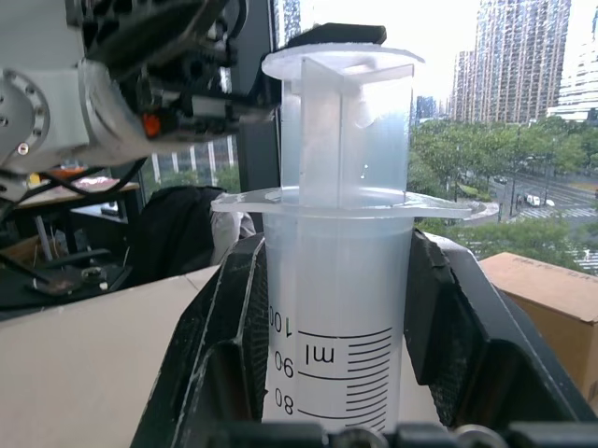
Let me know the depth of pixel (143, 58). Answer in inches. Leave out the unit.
5.6
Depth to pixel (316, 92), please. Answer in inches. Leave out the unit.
2.9
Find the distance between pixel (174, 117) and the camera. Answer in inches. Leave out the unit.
6.3
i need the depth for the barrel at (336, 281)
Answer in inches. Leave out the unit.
3.0
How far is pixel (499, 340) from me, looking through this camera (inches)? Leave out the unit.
2.2
